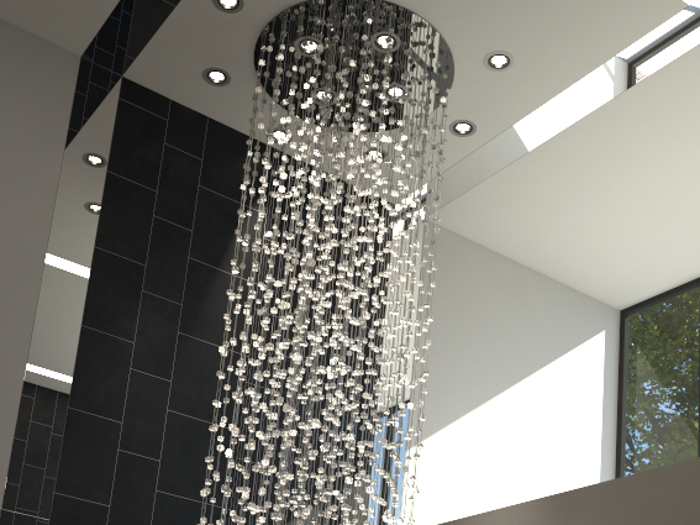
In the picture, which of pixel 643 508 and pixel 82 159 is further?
pixel 82 159

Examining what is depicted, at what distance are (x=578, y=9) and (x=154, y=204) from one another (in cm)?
293

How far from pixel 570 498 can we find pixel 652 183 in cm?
286

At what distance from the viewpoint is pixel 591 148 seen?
26.3 ft

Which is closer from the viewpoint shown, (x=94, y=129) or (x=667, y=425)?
(x=94, y=129)

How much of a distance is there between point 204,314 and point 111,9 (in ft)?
6.38

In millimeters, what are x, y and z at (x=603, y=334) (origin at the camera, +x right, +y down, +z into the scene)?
(2277, 649, 9804)

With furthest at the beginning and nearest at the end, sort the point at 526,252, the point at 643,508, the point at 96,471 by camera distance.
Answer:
the point at 526,252 → the point at 96,471 → the point at 643,508

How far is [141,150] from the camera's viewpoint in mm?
7620

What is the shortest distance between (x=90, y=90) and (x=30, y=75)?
0.41m

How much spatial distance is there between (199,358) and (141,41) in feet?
6.72

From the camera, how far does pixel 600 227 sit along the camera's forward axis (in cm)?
888

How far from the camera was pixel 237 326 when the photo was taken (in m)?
7.55

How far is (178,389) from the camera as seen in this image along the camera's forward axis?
279 inches

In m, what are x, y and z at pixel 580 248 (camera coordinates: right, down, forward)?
(1.91, -0.09, 9.18)

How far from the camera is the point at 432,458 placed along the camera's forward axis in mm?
8153

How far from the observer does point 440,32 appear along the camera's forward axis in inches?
281

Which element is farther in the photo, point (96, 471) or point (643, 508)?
point (96, 471)

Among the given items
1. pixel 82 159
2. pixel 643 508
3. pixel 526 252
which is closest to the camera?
pixel 643 508

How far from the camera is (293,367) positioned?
7.09 meters

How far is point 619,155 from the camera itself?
8.04 m

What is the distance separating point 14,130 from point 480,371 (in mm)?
3970

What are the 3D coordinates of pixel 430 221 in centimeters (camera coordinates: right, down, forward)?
(65, -30, 900)
